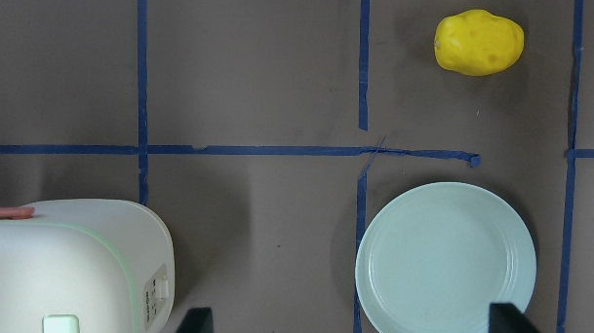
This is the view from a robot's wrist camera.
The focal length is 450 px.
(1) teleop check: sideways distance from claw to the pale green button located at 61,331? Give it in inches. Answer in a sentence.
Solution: In the left-right direction, the pale green button located at 61,331 is displaced from the claw by 7.7 in left.
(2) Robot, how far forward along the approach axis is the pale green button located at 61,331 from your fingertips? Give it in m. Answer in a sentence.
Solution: Counting only the direction the gripper points, the pale green button located at 61,331 is ahead of the jaw tips by 0.157 m.
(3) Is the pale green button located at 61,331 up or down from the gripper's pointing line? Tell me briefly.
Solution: The gripper should go down.
